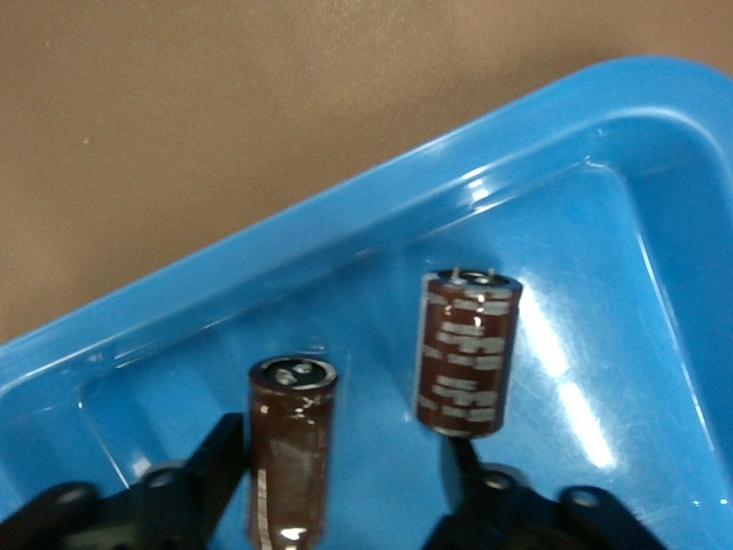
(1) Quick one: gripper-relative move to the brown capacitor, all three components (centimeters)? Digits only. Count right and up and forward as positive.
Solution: (-1, +2, -3)
